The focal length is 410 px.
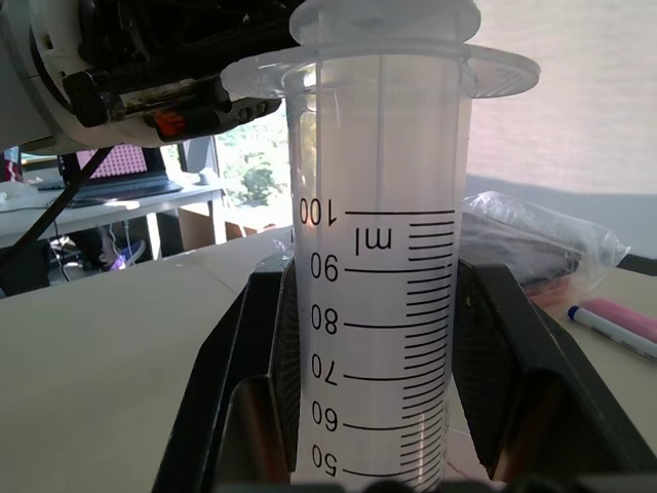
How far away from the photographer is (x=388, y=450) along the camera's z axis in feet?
0.271

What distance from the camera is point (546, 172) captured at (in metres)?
0.751

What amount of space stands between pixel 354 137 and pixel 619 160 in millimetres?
755

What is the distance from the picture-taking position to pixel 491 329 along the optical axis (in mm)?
68

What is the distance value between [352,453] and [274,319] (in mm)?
36

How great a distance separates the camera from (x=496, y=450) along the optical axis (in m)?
0.067

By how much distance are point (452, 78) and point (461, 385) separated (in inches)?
2.37

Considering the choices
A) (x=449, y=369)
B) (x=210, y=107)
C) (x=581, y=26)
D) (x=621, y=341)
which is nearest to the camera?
(x=449, y=369)

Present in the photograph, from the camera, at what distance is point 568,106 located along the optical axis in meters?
0.677

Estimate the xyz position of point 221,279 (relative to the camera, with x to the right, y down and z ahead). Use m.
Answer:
(-0.137, 0.045, 0.544)

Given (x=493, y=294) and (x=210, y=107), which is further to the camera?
(x=210, y=107)

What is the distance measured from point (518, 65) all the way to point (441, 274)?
0.133ft

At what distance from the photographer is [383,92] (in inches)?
2.69

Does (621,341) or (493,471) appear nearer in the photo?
(493,471)

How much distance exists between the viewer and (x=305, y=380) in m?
0.086

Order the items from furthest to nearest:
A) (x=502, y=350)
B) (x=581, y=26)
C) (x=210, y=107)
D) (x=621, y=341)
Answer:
(x=581, y=26) > (x=621, y=341) > (x=210, y=107) > (x=502, y=350)

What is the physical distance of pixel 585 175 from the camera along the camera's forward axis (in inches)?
27.35

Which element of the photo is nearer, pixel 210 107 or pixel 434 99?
pixel 434 99

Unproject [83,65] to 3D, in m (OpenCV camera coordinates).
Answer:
(-0.072, -0.054, 0.121)

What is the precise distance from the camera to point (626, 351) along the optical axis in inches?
13.68

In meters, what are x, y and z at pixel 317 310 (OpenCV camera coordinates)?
(-0.001, 0.013, 0.080)

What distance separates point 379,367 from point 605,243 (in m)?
0.447

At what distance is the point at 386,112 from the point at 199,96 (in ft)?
0.234
